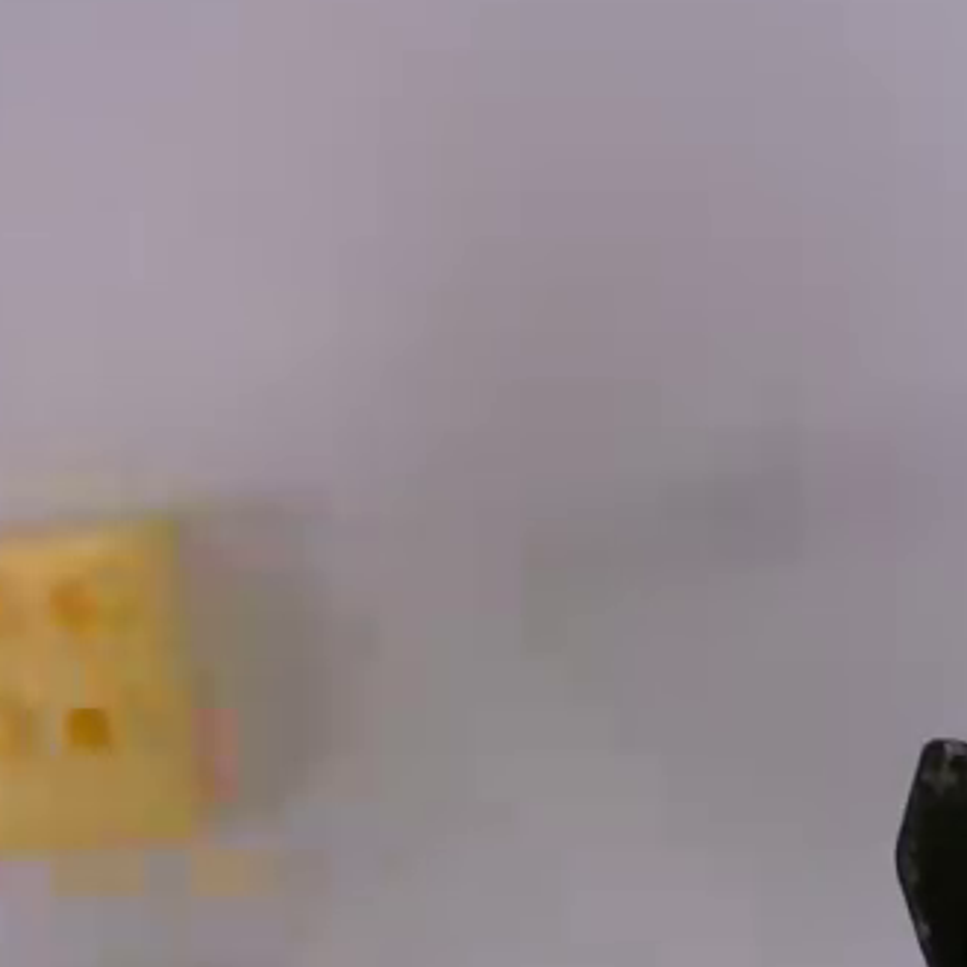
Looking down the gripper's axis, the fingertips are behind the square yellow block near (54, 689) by 39 mm.
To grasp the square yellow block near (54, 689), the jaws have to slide left.
